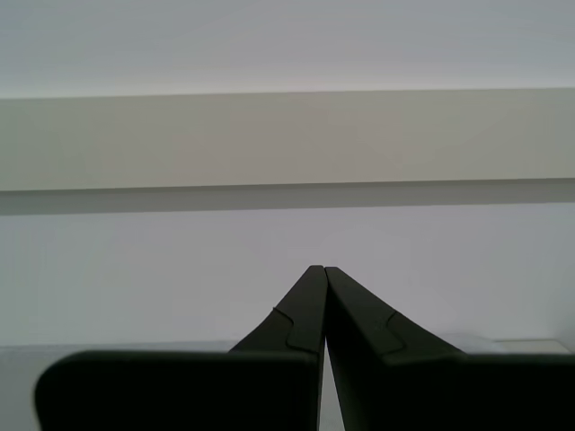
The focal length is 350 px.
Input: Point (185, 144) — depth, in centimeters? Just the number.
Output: 42.5
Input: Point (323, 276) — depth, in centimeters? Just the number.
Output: 9.7
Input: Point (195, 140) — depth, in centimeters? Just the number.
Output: 42.4
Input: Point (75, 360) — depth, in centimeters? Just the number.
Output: 3.4
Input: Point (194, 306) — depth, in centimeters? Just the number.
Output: 54.3
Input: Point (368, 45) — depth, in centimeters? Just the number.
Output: 41.1
